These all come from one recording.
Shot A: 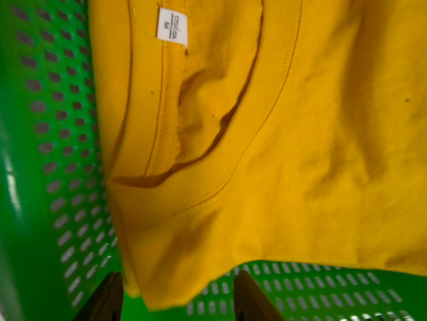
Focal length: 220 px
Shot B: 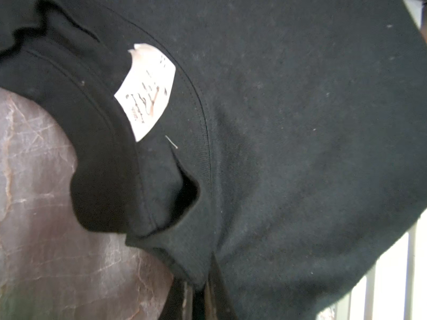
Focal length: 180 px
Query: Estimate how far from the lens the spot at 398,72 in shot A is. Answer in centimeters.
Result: 11.8
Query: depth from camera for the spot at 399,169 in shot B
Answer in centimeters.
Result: 12.8
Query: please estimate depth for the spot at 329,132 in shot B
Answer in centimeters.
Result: 11.8
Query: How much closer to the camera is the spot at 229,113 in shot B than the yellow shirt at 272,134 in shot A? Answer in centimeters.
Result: 2.1
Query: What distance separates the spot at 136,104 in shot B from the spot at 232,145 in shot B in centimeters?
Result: 5.8
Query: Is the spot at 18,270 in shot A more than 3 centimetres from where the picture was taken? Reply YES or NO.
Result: YES
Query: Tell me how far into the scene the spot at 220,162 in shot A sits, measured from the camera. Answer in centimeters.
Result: 11.7
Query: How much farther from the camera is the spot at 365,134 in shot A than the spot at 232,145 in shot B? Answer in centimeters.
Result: 2.5
